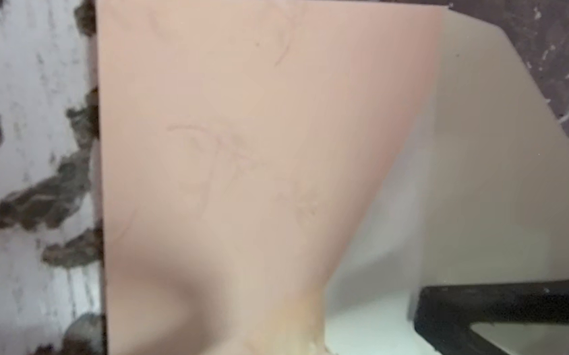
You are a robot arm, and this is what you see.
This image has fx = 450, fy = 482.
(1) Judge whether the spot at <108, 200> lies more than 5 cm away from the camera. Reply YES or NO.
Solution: YES
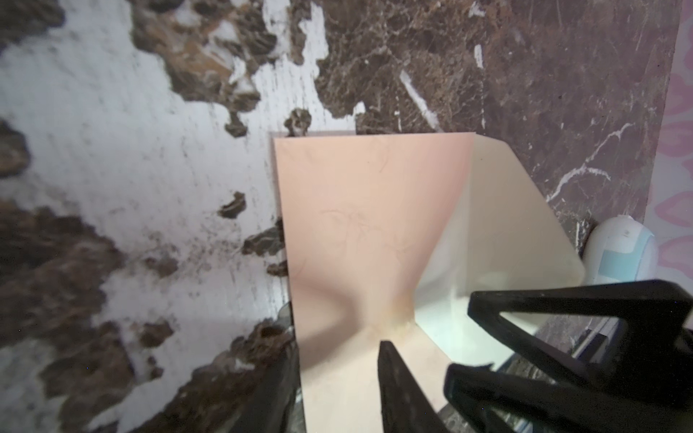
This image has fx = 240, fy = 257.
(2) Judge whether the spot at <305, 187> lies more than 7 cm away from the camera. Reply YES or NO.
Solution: YES
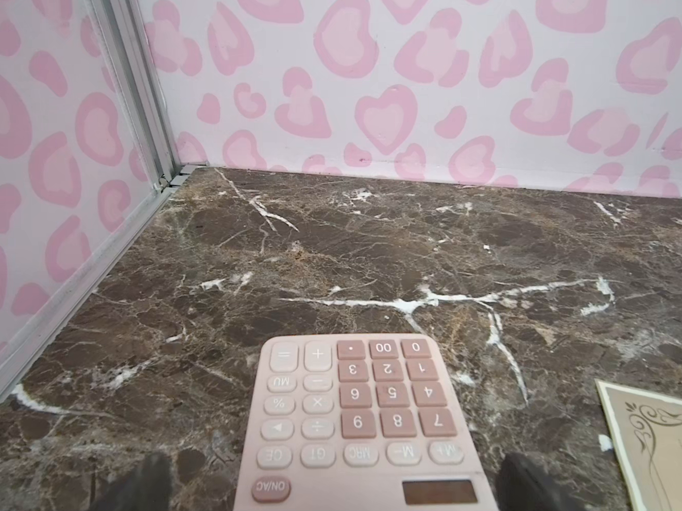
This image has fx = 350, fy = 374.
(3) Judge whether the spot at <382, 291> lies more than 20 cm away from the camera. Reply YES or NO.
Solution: YES
